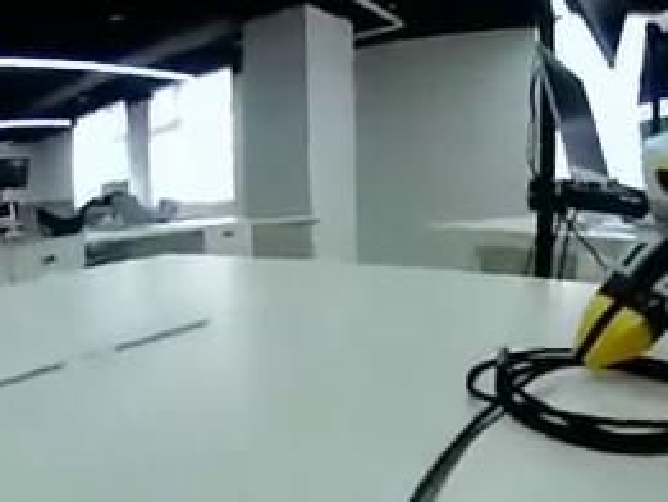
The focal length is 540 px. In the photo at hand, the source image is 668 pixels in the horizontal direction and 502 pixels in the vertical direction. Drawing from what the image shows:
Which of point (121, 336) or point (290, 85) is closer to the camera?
point (121, 336)

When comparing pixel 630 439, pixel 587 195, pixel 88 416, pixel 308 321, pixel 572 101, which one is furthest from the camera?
pixel 572 101

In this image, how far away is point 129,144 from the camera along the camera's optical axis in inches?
247.62

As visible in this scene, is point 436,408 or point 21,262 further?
point 21,262

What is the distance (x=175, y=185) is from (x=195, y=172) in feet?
1.167

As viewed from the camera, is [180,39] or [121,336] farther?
[180,39]

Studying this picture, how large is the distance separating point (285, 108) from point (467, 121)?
5.696 ft

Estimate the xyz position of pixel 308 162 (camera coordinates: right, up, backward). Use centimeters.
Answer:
(-20.8, 72.0, -434.4)

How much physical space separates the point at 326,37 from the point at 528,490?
4.742m

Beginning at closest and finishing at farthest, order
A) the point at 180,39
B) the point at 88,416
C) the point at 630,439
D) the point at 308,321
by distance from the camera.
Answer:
1. the point at 630,439
2. the point at 88,416
3. the point at 308,321
4. the point at 180,39

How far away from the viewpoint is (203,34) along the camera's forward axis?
4.929 meters

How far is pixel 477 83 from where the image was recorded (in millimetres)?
4894

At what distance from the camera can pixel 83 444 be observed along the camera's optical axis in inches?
9.91

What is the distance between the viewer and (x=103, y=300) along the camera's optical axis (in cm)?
67.8

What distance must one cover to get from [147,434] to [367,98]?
5547mm

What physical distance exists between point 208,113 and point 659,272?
592.8cm

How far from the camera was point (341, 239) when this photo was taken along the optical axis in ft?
15.464

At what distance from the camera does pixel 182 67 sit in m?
5.657

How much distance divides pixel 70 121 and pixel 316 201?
430.1 cm

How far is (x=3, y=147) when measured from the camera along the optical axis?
6.198 metres

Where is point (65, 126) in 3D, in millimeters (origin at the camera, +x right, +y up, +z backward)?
(-3634, 1821, -6613)

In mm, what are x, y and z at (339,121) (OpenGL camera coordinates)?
(40, 1137, -4639)

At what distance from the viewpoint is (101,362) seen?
40.1 centimetres
